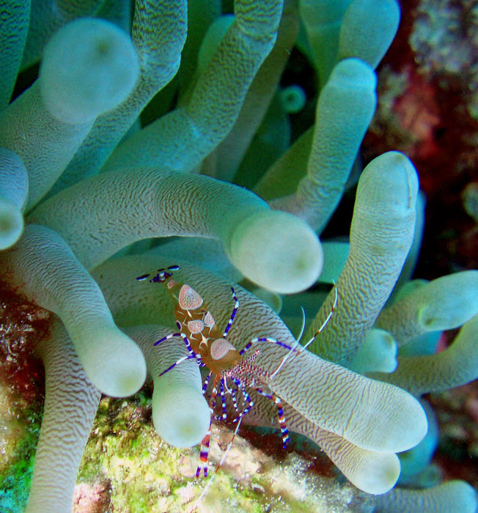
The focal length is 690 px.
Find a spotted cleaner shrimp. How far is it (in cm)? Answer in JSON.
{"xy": [221, 356], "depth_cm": 8.8}
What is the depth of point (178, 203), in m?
0.069
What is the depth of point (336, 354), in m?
0.082
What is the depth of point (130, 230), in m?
0.074
